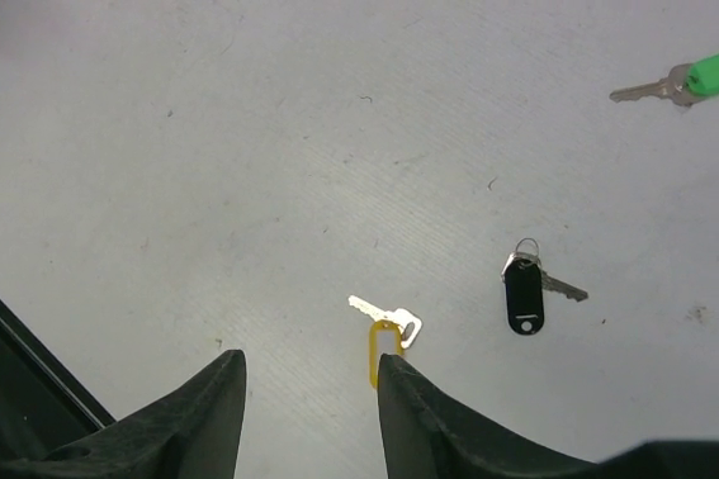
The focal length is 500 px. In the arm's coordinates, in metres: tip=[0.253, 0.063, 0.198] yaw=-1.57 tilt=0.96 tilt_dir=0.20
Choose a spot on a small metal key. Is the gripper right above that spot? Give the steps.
Small metal key: pixel (401, 317)
Going straight down, the gripper lands at: (393, 348)
Gap right in the image ≈ 0.005 m
Gap up in the image ≈ 0.021 m
Image right, in the arm's axes = (cos(yaw), sin(yaw)) = (cos(-1.57), sin(-1.57)) = (0.001, -1.000)
Image up, in the arm's axes = (-sin(yaw), cos(yaw)) = (1.000, 0.001)
Move = gap right × image right + gap up × image up = 0.005 × (0.001, -1.000) + 0.021 × (1.000, 0.001) = (0.021, -0.005) m
New position = tip + move = (0.253, 0.063) + (0.021, -0.005) = (0.274, 0.058) m
Length of the move = √(0.021² + (-0.005)²) = 0.022 m
Lined up (within 0.02 m)? 0.022 ≥ 0.02, so no
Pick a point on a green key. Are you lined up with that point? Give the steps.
Green key: pixel (708, 76)
Going straight down, the gripper lands at: (393, 348)
Gap right in the image ≈ 0.190 m
Gap up in the image ≈ 0.164 m
Image right, in the arm's axes = (cos(yaw), sin(yaw)) = (cos(-1.57), sin(-1.57)) = (0.001, -1.000)
Image up, in the arm's axes = (-sin(yaw), cos(yaw)) = (1.000, 0.001)
Move = gap right × image right + gap up × image up = 0.190 × (0.001, -1.000) + 0.164 × (1.000, 0.001) = (0.164, -0.190) m
New position = tip + move = (0.253, 0.063) + (0.164, -0.190) = (0.417, -0.127) m
Length of the move = √(0.164² + (-0.190)²) = 0.251 m
Lined up (within 0.02 m)? 0.251 ≥ 0.02, so no
